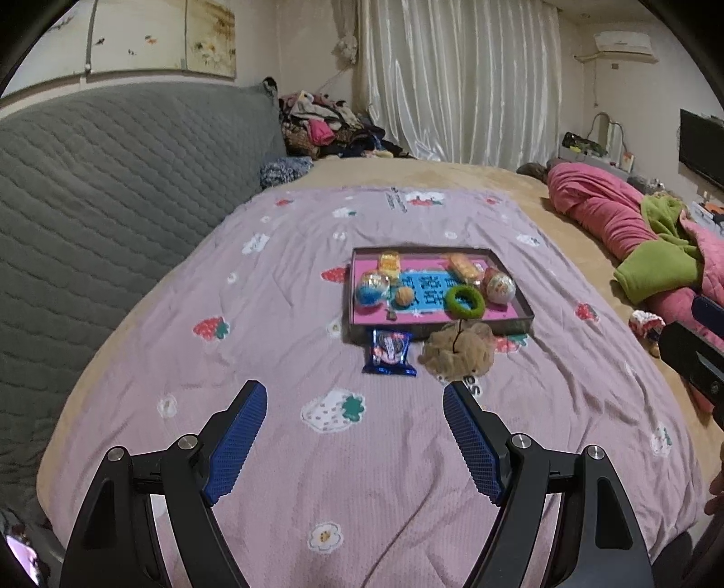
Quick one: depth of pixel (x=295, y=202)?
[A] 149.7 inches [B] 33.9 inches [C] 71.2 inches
[B] 33.9 inches
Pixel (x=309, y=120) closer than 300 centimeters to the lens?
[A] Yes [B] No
[A] Yes
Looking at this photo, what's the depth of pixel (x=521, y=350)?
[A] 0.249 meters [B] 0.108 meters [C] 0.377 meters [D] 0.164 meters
[C] 0.377 meters
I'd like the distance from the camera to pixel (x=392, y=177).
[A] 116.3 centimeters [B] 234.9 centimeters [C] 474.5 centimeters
[A] 116.3 centimeters
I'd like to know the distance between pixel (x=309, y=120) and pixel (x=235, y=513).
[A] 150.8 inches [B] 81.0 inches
[B] 81.0 inches
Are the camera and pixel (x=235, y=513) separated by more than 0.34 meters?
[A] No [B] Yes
[A] No
